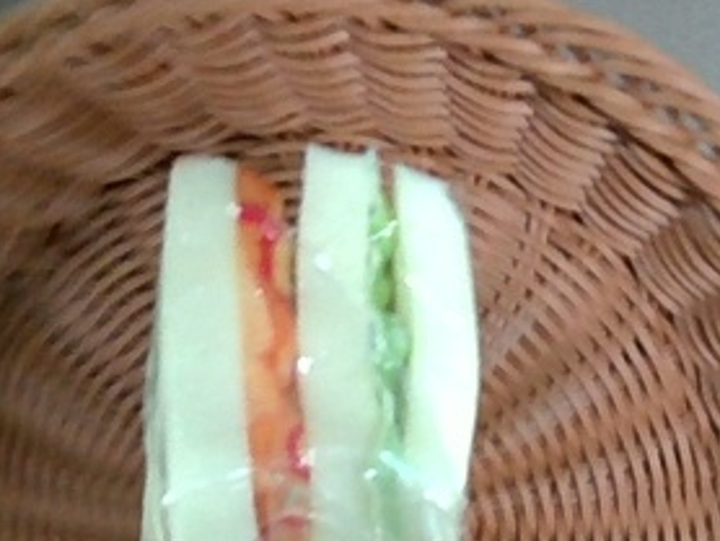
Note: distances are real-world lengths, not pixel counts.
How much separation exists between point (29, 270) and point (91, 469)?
0.186ft

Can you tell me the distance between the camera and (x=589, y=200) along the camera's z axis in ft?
0.79

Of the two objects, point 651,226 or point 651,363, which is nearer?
point 651,226

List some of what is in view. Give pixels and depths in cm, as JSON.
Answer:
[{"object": "basket", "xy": [695, 394], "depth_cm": 25.5}]

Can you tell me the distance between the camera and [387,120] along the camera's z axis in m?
0.25

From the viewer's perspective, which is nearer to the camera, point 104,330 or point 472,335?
point 472,335

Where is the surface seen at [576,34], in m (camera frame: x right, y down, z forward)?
(0.044, -0.047, 0.206)

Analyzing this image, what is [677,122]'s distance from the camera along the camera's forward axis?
207 millimetres

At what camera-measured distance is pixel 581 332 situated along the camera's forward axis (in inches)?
9.99

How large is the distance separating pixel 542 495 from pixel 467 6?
0.13m

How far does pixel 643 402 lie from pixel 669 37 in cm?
9.4

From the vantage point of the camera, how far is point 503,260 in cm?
25.3

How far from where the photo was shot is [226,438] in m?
0.14

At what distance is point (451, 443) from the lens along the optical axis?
0.458 ft

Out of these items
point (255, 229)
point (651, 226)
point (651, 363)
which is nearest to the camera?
point (255, 229)

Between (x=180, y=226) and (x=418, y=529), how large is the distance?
5.9 cm

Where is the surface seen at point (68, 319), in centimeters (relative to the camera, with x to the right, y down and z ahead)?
(-7.7, 1.4, 27.4)

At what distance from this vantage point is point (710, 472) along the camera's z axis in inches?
10.17
